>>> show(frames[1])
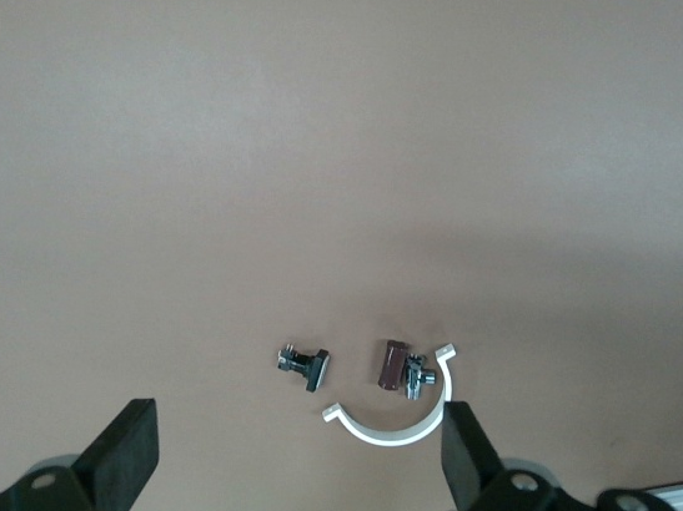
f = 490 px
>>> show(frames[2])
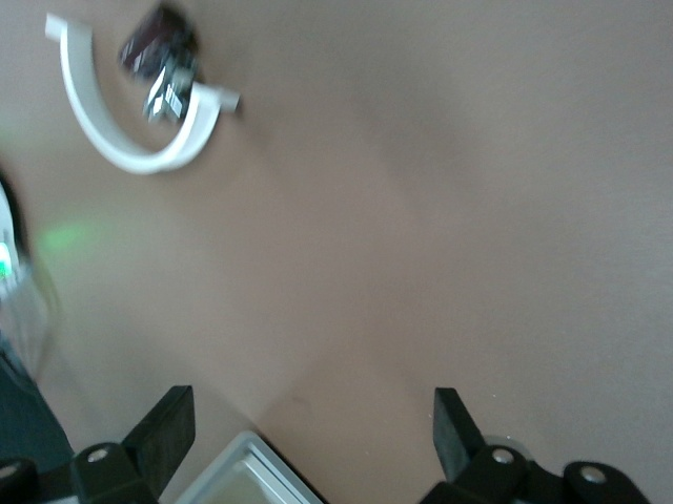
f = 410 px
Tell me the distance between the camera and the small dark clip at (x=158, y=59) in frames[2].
312 millimetres
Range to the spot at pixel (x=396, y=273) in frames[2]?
298 millimetres
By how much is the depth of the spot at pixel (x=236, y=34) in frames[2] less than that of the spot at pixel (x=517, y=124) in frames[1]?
311 millimetres
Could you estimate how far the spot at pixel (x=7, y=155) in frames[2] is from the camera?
471 millimetres
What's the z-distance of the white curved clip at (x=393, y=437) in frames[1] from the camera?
666 millimetres
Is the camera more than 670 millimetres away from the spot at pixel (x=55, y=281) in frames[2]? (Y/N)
N
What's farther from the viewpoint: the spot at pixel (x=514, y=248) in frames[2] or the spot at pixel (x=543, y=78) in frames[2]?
the spot at pixel (x=514, y=248) in frames[2]
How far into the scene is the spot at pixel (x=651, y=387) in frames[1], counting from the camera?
665 millimetres
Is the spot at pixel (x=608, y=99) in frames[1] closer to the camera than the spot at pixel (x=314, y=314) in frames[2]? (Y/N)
N
